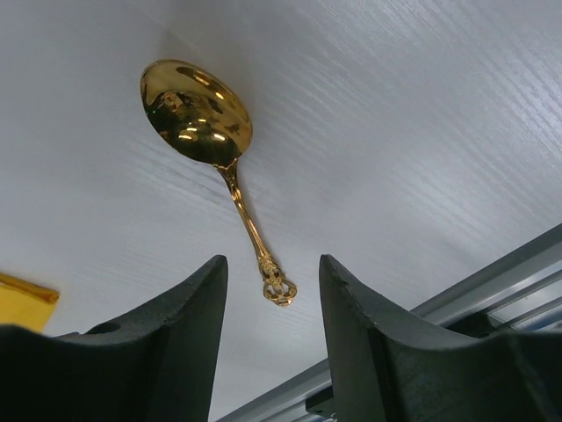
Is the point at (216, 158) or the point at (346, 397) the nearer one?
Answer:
the point at (346, 397)
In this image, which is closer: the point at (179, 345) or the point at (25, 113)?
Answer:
the point at (179, 345)
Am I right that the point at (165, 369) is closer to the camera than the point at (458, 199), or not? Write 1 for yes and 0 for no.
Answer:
1
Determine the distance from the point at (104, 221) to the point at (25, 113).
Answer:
5.9 cm
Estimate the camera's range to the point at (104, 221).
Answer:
17.0 cm
